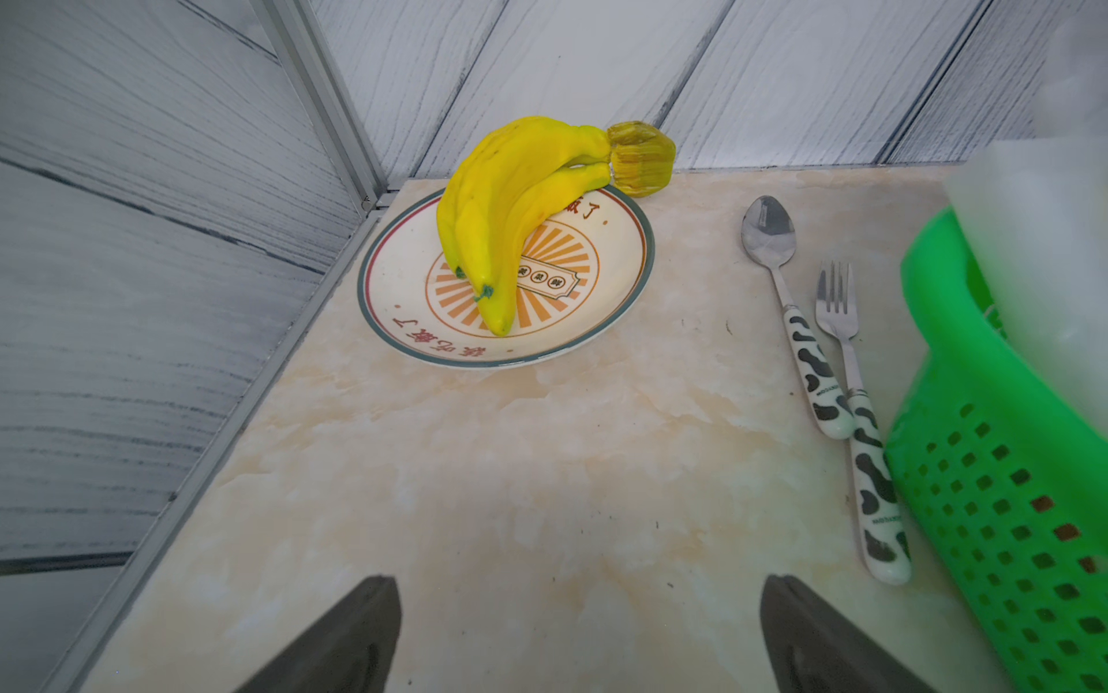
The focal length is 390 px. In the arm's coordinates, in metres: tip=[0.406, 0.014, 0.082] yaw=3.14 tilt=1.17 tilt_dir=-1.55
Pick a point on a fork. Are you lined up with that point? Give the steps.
Fork: pixel (883, 537)
Going straight down, the gripper lands at: (579, 634)
Gap right in the picture ≈ 0.124 m
Gap up in the picture ≈ 0.028 m
Picture right, in the arm's axes = (cos(yaw), sin(yaw)) = (cos(3.14), sin(3.14)) = (-1.000, 0.002)
Picture up, in the arm's axes = (-sin(yaw), cos(yaw)) = (-0.002, -1.000)
Move = gap right × picture right + gap up × picture up = 0.124 × (-1.000, 0.002) + 0.028 × (-0.002, -1.000) = (-0.124, -0.028) m
New position = tip + move = (0.406, 0.014) + (-0.124, -0.028) = (0.282, -0.014) m
Length of the move = √((-0.124)² + (-0.028)²) = 0.127 m
Lined up (within 0.02 m)? 0.127 ≥ 0.02, so no
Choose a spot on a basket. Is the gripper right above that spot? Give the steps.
Basket: pixel (998, 463)
Going straight down, the gripper lands at: (579, 634)
Gap right in the picture ≈ 0.130 m
Gap up in the picture ≈ 0.031 m
Picture right, in the arm's axes = (cos(yaw), sin(yaw)) = (cos(3.14), sin(3.14)) = (-1.000, 0.002)
Picture up, in the arm's axes = (-sin(yaw), cos(yaw)) = (-0.002, -1.000)
Move = gap right × picture right + gap up × picture up = 0.130 × (-1.000, 0.002) + 0.031 × (-0.002, -1.000) = (-0.130, -0.031) m
New position = tip + move = (0.406, 0.014) + (-0.130, -0.031) = (0.276, -0.017) m
Length of the move = √((-0.130)² + (-0.031)²) = 0.134 m
Lined up (within 0.02 m)? 0.134 ≥ 0.02, so no
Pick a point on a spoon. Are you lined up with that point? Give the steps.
Spoon: pixel (767, 224)
Going straight down, the gripper lands at: (579, 634)
Gap right in the picture ≈ 0.136 m
Gap up in the picture ≈ 0.218 m
Picture right, in the arm's axes = (cos(yaw), sin(yaw)) = (cos(3.14), sin(3.14)) = (-1.000, 0.002)
Picture up, in the arm's axes = (-sin(yaw), cos(yaw)) = (-0.002, -1.000)
Move = gap right × picture right + gap up × picture up = 0.136 × (-1.000, 0.002) + 0.218 × (-0.002, -1.000) = (-0.136, -0.218) m
New position = tip + move = (0.406, 0.014) + (-0.136, -0.218) = (0.270, -0.204) m
Length of the move = √((-0.136)² + (-0.218)²) = 0.257 m
Lined up (within 0.02 m)? 0.257 ≥ 0.02, so no
